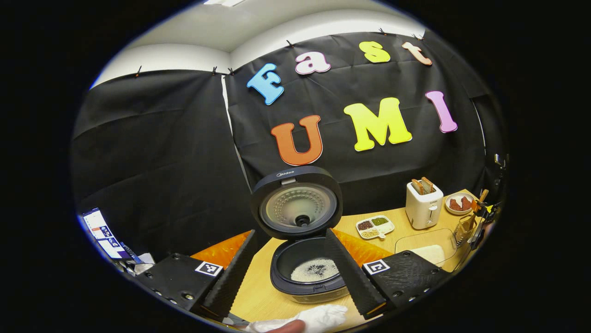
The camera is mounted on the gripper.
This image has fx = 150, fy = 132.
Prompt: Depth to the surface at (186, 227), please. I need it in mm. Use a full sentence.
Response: In this image, the depth of the surface at (186, 227) is roughly 597 millimetres.

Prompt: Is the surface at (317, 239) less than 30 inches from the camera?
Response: Yes.

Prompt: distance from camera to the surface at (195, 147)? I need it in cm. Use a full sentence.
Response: Looking through the camera, the surface at (195, 147) is about 72.6 centimetres away.

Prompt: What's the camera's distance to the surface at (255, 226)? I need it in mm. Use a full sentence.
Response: Along the camera's viewing axis, the surface at (255, 226) is 977 millimetres out.

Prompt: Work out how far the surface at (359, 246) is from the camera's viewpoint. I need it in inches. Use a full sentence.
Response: Seen from the camera, the surface at (359, 246) lies at a depth of 3.8 inches.

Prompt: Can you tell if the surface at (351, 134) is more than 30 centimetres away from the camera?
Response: Yes.

